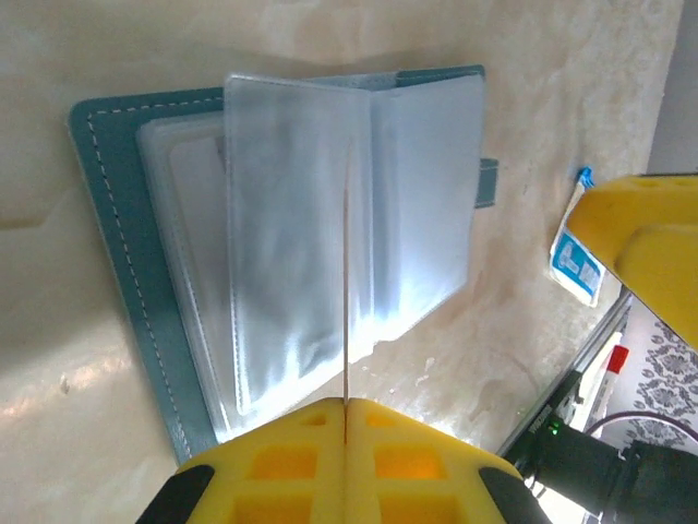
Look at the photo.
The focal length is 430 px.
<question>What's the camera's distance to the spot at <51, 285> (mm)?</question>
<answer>Somewhere near 94 mm.</answer>
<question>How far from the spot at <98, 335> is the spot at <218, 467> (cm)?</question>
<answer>About 5.9 cm apart.</answer>
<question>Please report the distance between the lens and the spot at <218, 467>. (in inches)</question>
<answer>Maybe 2.5 in.</answer>
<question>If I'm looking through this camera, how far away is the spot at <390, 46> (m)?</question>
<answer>Maybe 0.149 m.</answer>
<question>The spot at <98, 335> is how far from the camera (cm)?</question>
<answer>Close to 10.4 cm.</answer>
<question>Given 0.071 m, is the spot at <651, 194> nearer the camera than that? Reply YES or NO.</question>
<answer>NO.</answer>
